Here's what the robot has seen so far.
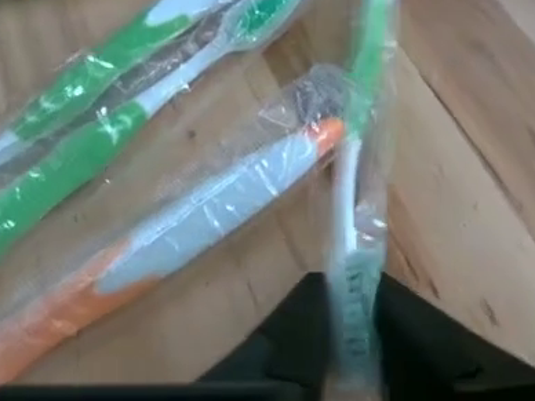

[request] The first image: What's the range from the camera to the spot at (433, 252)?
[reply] Around 11.5 cm.
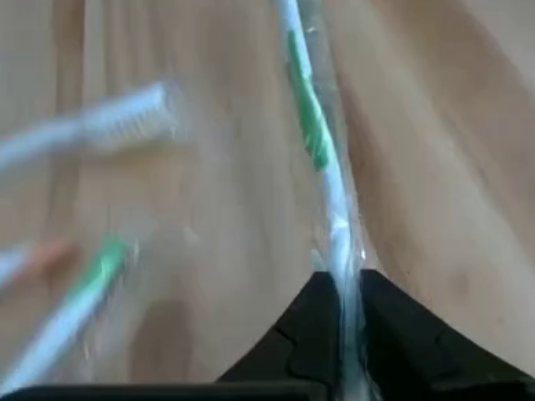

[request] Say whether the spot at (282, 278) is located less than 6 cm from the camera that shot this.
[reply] No.
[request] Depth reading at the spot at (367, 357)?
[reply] Around 8.5 cm.
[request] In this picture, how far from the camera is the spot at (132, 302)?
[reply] Around 13.2 cm.
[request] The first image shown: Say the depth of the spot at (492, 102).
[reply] Around 13.6 cm.
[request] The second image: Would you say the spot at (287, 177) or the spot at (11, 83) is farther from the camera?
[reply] The spot at (11, 83).
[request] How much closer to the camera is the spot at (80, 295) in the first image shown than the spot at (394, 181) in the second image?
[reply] 4.1 cm.
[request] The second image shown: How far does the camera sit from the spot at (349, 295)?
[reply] Around 9.7 cm.
